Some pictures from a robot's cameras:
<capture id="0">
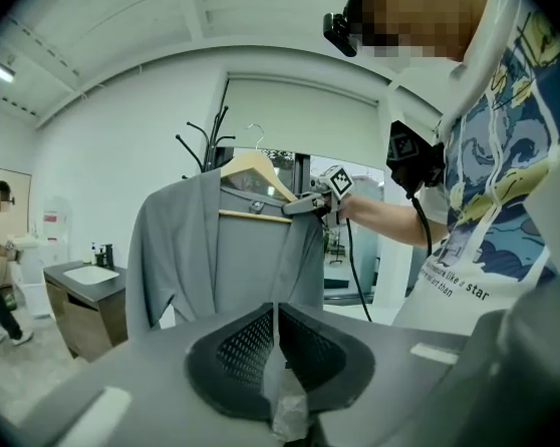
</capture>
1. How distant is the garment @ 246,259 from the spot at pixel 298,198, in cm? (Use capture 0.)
20.1
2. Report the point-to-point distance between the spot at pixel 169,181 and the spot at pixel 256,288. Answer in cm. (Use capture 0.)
99.5
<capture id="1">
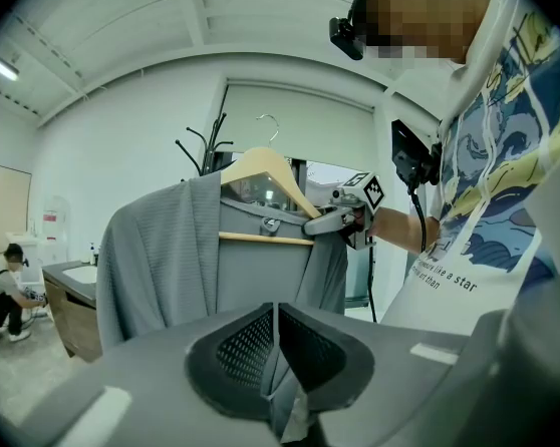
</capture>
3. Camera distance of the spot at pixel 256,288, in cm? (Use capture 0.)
34.3
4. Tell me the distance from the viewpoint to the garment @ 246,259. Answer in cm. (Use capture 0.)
34.4
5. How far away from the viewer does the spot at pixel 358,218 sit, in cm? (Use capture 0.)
40.9
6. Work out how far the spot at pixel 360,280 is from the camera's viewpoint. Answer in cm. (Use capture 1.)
149.1
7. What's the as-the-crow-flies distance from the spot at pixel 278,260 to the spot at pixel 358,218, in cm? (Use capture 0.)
25.4
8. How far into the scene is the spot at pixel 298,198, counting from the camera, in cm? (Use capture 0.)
39.3
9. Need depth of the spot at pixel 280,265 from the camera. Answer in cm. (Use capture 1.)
26.5
